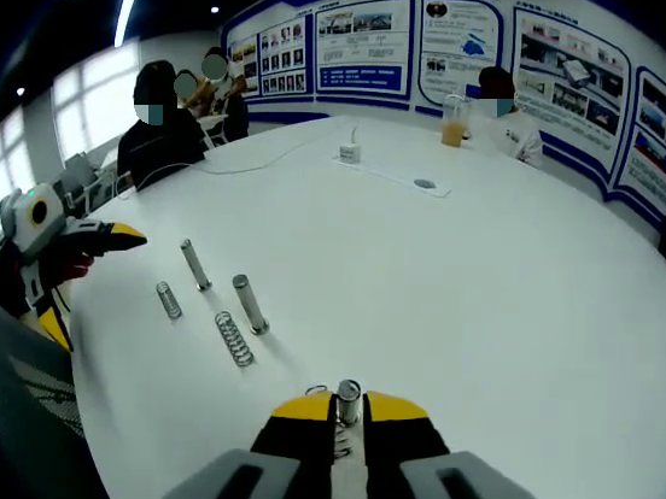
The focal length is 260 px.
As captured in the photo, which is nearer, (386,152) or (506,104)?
(386,152)

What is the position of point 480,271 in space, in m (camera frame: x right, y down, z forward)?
(0.165, 0.022, 0.250)

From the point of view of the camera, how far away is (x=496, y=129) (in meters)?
1.08

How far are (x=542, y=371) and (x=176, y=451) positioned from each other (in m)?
0.30

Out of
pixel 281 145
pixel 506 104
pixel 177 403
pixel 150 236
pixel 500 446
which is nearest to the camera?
pixel 500 446

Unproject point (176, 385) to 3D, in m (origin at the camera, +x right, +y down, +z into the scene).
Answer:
(-0.131, 0.106, 0.158)

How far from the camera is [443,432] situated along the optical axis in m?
0.13

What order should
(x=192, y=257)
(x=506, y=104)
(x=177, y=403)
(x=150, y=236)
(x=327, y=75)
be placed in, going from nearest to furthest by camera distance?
(x=177, y=403), (x=192, y=257), (x=150, y=236), (x=506, y=104), (x=327, y=75)

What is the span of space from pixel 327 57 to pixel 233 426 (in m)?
2.96

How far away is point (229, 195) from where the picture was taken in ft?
1.38

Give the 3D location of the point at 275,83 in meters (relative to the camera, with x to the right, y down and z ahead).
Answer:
(-0.796, -2.241, 2.838)

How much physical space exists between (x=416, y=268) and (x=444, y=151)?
1.782 feet

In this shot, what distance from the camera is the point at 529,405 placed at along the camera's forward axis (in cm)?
12.6

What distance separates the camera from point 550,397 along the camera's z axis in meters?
0.12

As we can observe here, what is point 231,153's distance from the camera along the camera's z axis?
2.176ft

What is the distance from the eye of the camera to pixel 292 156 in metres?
0.58

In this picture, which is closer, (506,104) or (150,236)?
(150,236)

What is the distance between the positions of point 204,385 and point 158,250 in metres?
0.24

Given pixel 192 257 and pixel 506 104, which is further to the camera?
pixel 506 104

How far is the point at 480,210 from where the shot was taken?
0.36m

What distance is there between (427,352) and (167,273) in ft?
0.98

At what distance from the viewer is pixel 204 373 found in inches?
6.64

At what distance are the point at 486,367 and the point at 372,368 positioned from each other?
9.6 cm
